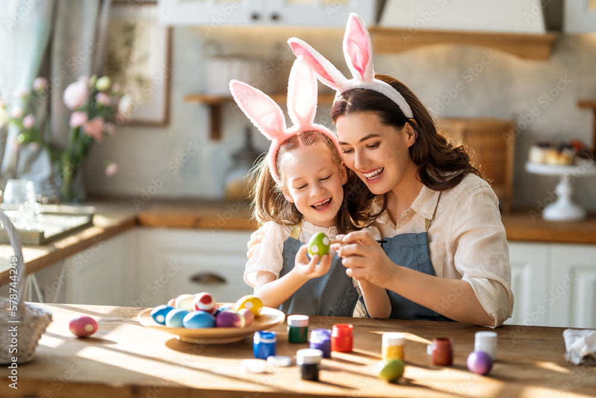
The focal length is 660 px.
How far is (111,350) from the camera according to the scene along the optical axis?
4.09ft

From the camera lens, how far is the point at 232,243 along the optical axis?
2945mm

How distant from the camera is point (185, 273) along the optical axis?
301 cm

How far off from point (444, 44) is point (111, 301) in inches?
75.3

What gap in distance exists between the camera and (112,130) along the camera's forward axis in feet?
10.1

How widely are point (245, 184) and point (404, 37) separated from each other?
1059 mm

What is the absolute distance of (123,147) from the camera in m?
3.55

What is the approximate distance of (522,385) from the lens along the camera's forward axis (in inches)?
43.1

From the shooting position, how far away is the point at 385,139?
1616 millimetres

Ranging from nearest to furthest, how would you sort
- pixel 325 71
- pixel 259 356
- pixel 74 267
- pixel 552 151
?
1. pixel 259 356
2. pixel 325 71
3. pixel 74 267
4. pixel 552 151

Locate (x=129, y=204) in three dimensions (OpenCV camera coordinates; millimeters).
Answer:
(-835, 25, 3289)

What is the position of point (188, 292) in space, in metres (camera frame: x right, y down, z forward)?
(-0.50, 0.42, 3.01)

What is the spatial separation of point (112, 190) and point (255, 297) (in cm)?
239

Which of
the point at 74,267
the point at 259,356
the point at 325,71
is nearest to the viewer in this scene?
the point at 259,356

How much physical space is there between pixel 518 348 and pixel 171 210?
2.07m

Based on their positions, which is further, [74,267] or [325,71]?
[74,267]

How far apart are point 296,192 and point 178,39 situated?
2.07 meters

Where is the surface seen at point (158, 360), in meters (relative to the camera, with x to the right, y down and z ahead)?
(-0.25, 0.29, 1.20)

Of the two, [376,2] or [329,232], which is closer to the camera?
[329,232]

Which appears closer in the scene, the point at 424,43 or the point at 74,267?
the point at 74,267

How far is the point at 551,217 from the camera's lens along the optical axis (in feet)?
9.73

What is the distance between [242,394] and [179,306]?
0.33 meters

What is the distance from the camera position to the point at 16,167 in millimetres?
3029
